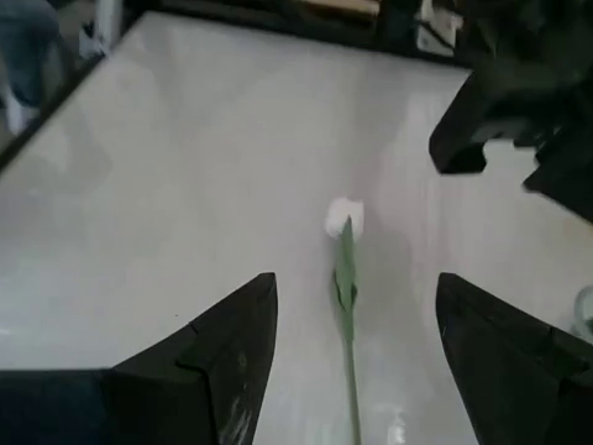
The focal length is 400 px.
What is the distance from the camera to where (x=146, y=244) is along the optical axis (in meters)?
0.373

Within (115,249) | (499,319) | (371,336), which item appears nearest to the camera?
(499,319)

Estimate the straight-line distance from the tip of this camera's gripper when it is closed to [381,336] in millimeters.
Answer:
236

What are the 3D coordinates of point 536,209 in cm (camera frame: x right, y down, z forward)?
(25.4, -1.4, 40.4)

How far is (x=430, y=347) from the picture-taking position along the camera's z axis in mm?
321

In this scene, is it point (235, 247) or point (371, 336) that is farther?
point (235, 247)

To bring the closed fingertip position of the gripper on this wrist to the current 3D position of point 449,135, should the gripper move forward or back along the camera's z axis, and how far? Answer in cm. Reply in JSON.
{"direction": "forward", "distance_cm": 7.0}

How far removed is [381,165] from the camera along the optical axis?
433mm

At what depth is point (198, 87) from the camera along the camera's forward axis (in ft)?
1.646

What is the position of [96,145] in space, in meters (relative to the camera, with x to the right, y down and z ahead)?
(-0.214, -0.083, 0.442)

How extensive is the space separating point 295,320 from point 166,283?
0.117 m

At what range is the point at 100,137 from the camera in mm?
448

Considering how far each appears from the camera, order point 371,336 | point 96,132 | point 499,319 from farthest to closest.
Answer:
point 96,132, point 371,336, point 499,319

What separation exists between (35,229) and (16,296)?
0.220 ft

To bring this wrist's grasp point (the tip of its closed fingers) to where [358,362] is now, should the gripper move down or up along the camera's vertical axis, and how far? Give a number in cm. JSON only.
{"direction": "down", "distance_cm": 9.3}

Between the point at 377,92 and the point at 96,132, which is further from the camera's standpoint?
the point at 377,92

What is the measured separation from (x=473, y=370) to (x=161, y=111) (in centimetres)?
46.6

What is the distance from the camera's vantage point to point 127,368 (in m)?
0.060

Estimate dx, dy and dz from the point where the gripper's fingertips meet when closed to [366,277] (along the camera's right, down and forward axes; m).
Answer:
(0.046, 0.031, 0.248)

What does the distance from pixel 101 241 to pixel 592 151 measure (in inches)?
14.74

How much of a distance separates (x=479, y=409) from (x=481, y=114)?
12.0cm

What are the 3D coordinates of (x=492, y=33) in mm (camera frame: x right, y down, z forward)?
(116, -111, 227)

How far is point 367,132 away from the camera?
46.1 cm

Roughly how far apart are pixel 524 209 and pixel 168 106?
416 millimetres

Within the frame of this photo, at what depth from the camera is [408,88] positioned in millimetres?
510

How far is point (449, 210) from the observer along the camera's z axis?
400 mm

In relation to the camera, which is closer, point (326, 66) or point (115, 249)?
point (115, 249)
